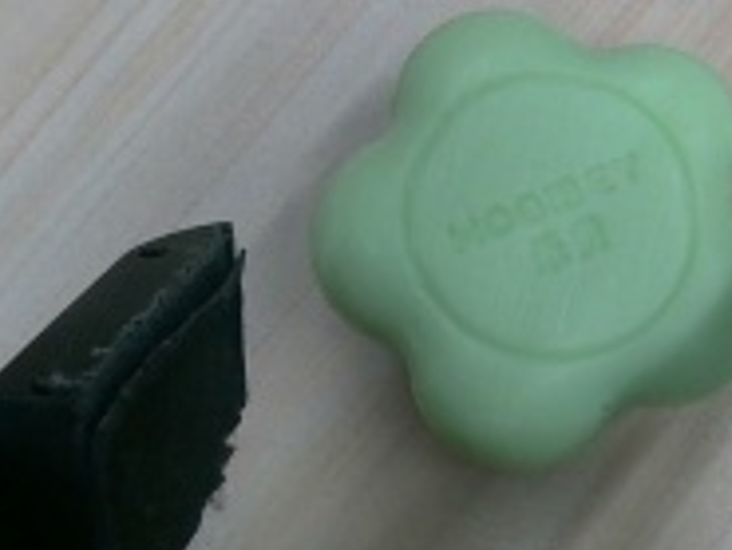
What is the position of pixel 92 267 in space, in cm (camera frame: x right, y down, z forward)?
(-4.6, -0.2, 15.6)

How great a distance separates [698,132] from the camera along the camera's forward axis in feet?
0.367

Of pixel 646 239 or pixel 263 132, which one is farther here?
pixel 263 132

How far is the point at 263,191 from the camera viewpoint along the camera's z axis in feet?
0.505

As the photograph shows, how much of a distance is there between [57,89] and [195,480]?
101mm

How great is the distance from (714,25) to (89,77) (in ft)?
0.374

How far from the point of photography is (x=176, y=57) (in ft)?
0.522

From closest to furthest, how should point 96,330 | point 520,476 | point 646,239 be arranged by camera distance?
1. point 96,330
2. point 646,239
3. point 520,476

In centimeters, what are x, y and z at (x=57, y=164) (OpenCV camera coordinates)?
(-5.4, -2.0, 15.9)

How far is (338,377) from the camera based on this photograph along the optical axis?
14.8cm

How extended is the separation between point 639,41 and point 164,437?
11.2 cm

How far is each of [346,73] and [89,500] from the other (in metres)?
0.102

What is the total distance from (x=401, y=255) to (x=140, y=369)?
4.6 centimetres

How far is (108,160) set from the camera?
15.8 cm

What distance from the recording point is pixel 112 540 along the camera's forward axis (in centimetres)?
7.1

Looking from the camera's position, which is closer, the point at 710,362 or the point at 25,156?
the point at 710,362

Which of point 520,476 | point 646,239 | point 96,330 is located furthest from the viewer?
point 520,476

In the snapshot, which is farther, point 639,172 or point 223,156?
point 223,156

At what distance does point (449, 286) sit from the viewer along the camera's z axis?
11.2 cm

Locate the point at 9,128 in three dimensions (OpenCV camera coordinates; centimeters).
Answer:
(-6.3, -2.7, 16.1)

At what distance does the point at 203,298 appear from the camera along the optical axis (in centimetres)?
8.7

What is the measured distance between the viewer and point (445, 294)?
0.112 meters

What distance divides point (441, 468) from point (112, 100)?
87 mm
